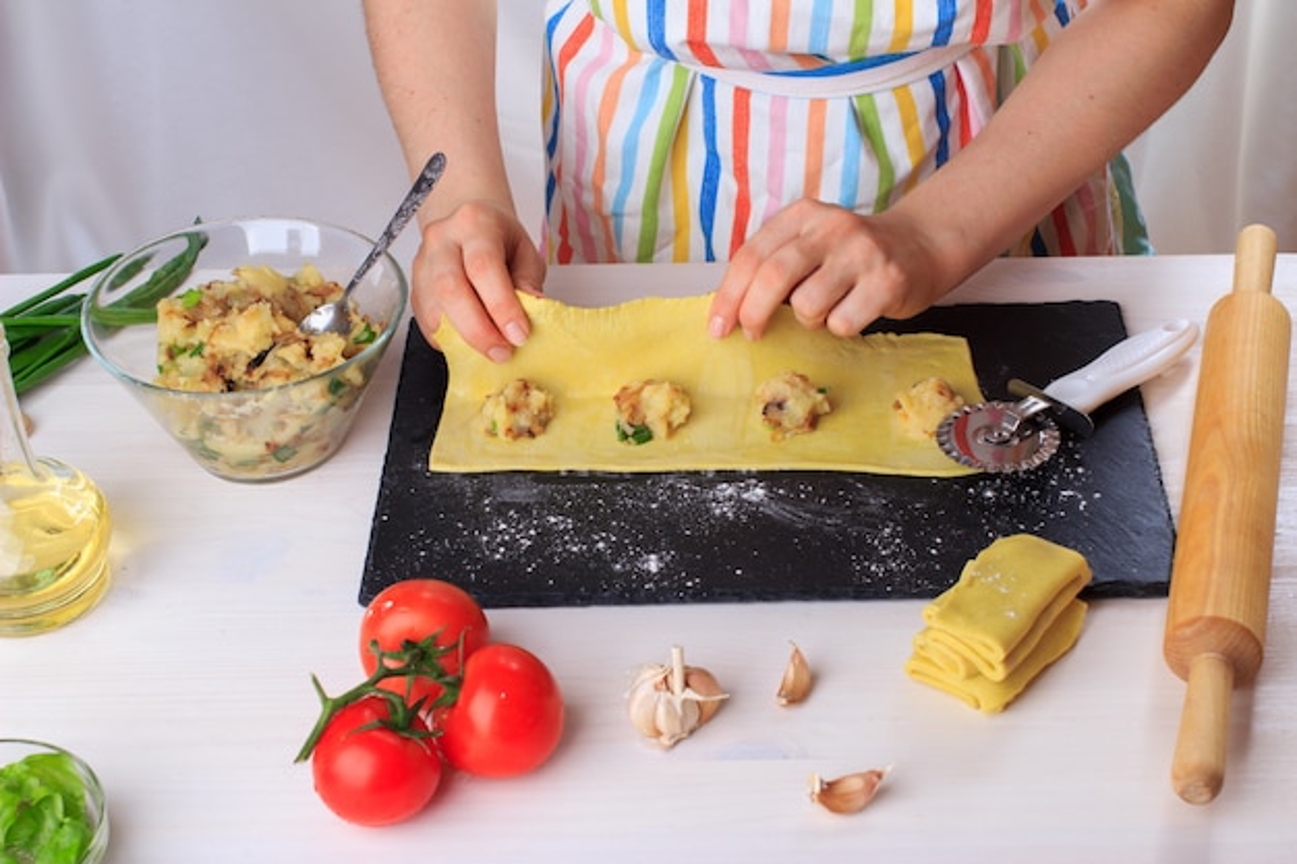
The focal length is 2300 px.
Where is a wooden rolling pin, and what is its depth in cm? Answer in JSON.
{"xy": [1229, 512], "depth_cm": 125.6}
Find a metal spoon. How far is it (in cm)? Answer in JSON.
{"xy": [398, 222], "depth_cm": 143.8}
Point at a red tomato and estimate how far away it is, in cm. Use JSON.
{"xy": [502, 713], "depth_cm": 118.0}
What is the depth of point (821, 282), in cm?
141.9
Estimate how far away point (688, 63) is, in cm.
159.7
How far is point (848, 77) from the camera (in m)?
1.58
